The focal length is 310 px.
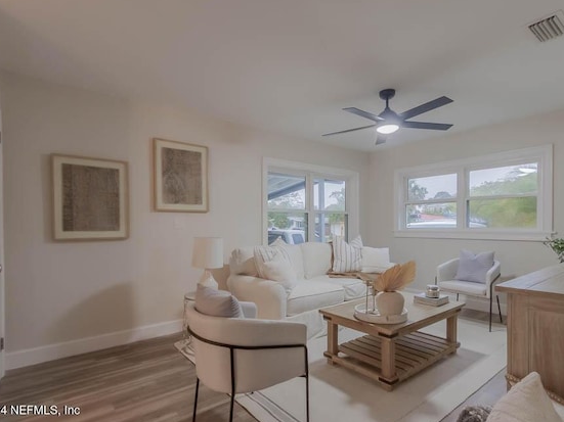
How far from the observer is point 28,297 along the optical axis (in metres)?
2.77

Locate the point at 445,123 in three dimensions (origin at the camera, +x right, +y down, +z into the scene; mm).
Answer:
(2117, -1136, 3963)

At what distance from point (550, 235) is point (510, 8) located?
296cm

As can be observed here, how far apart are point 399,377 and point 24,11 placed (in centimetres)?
340

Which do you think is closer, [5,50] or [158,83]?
[5,50]

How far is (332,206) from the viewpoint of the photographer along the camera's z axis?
534cm

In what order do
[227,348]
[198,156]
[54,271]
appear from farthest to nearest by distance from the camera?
1. [198,156]
2. [54,271]
3. [227,348]

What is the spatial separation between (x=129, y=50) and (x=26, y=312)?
7.64 feet

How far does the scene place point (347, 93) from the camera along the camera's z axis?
3069 mm

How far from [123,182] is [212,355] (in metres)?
2.21

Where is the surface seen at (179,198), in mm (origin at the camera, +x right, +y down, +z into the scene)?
(-1137, -137, 3563)

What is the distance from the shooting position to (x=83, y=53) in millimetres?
2431

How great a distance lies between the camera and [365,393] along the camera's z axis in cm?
216

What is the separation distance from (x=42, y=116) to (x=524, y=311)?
3755 mm

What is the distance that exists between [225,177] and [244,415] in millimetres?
2654

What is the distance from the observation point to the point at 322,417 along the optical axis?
191 centimetres

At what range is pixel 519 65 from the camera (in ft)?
8.10

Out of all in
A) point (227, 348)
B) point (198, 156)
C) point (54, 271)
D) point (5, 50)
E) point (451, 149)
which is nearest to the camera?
point (227, 348)

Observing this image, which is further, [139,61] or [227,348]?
[139,61]

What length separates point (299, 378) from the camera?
240 cm

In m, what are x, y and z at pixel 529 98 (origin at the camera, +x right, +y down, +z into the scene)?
(2.57, -1.17, 3.15)

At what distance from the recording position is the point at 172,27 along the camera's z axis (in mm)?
2087

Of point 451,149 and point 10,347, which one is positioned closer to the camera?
point 10,347
